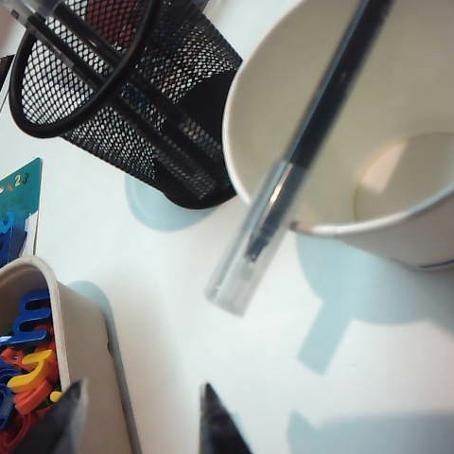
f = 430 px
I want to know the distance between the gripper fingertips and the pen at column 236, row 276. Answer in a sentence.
The Euclidean distance from the gripper fingertips to the pen at column 236, row 276 is 34mm.

